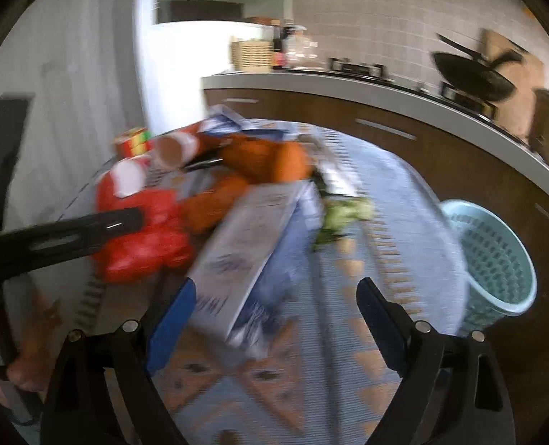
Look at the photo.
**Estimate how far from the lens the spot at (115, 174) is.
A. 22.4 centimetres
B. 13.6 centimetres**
A.

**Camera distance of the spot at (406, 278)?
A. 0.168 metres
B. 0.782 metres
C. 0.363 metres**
A.

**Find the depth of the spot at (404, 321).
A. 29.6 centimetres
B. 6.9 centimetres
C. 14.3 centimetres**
B.

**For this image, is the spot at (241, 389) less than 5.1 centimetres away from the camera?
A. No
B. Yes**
A.

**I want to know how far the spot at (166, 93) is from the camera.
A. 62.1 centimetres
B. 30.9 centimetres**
A.

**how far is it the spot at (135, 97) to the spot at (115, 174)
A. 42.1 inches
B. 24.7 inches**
B.

